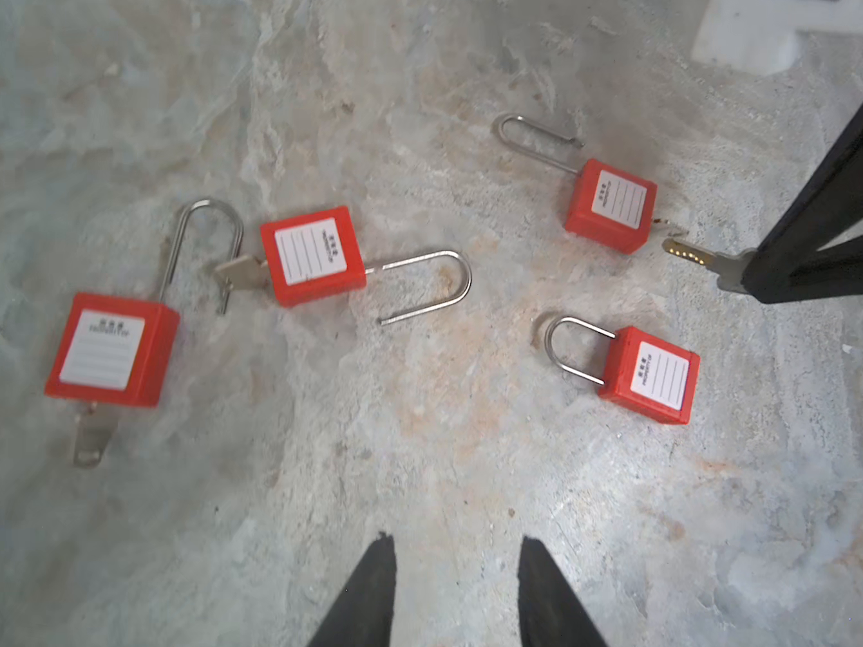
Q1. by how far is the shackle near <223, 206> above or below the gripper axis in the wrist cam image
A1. Should be 1.2 in up.

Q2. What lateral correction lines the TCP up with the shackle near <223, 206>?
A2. I'd say 4.9 in to the left.

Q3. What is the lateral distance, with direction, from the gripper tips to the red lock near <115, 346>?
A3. That's 6.0 in to the left.

